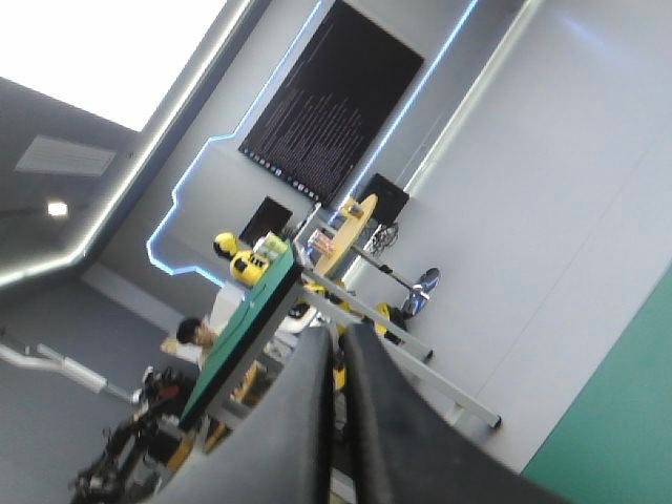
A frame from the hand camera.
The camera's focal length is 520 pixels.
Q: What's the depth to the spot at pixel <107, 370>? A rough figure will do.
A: 460 cm
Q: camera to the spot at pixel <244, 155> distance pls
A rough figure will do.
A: 579 cm
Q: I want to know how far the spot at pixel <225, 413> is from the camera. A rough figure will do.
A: 198 cm
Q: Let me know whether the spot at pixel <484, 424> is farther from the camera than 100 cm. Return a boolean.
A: true
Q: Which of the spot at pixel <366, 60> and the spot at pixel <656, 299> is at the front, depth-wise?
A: the spot at pixel <656, 299>
